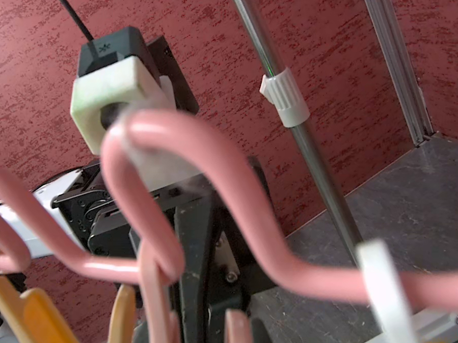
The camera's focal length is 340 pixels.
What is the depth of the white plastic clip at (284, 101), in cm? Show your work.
Actual size ≈ 4.9 cm
Opposite edges: (273, 77), (295, 125)
Size in the image = √((295 - 273)² + (125 - 77)²) = 53 px
Depth = focal length × actual size / size in the image = 340 × 4.9 / 53 = 31.4 cm
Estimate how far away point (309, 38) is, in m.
0.740
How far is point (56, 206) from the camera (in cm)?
27.7
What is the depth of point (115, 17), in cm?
65.2
